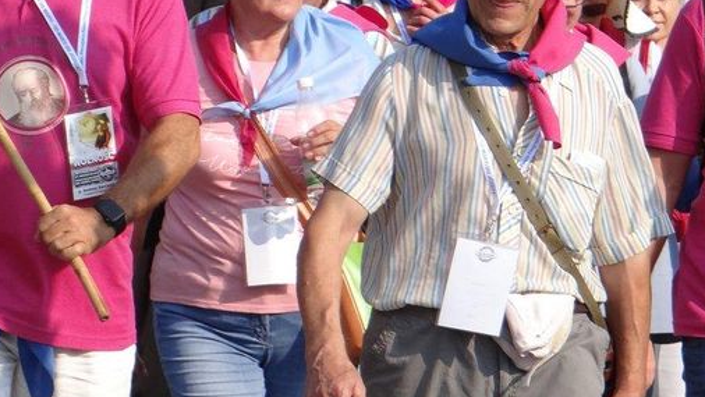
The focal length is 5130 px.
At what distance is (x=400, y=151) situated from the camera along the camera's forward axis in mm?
11095

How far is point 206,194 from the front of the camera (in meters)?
14.1

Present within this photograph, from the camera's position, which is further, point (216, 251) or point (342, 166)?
point (216, 251)

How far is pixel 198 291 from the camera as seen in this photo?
13.9 m

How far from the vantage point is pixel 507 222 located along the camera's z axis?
10.9 m

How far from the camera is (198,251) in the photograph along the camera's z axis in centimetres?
1397

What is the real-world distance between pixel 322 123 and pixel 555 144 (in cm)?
323

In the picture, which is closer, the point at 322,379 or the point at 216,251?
the point at 322,379

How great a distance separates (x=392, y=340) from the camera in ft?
36.2

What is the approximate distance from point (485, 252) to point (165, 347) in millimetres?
3283

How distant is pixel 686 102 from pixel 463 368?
2.31m

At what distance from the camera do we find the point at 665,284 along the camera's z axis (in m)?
15.9

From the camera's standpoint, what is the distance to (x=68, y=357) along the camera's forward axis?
12.0 m

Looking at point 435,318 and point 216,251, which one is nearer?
point 435,318

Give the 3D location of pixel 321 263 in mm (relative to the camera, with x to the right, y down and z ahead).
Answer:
(-67, 140, 10970)

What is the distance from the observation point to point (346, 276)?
14.6m

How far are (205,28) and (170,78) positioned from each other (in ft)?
7.77

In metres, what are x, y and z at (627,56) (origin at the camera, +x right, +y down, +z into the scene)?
(0.83, -0.43, 15.55)

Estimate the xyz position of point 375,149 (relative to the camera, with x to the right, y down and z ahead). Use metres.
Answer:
(0.05, -0.11, 11.06)

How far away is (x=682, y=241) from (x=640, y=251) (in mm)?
2555

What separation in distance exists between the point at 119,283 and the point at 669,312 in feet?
12.8
